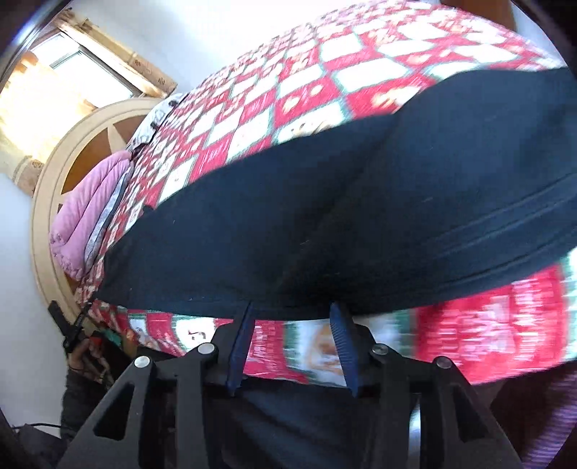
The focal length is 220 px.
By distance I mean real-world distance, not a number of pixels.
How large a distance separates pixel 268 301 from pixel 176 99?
157.6cm

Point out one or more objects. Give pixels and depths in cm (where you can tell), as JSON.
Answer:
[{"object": "bright window", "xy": [71, 71]}, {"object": "pants", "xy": [343, 215], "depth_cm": 13.5}, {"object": "bedcover", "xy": [488, 325]}]

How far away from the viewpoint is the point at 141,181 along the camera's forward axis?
55.0 cm

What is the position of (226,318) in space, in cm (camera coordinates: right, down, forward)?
(-5.7, 6.2, 18.4)

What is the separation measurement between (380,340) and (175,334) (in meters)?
0.241

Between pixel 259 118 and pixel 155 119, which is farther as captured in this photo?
pixel 155 119

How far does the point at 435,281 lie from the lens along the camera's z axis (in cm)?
9.1

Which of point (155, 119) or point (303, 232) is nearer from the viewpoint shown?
point (303, 232)

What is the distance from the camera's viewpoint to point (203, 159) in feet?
1.114

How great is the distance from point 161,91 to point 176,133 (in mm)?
1354

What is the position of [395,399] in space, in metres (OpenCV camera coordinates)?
(0.030, 0.043, 0.047)

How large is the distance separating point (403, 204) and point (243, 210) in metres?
0.136

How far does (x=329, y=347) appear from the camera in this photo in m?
0.129

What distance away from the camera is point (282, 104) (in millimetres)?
272

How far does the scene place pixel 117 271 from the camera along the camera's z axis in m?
0.356

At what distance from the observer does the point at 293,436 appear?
0.161 metres

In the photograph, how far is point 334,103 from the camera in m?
0.200

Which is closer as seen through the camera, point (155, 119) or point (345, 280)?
point (345, 280)
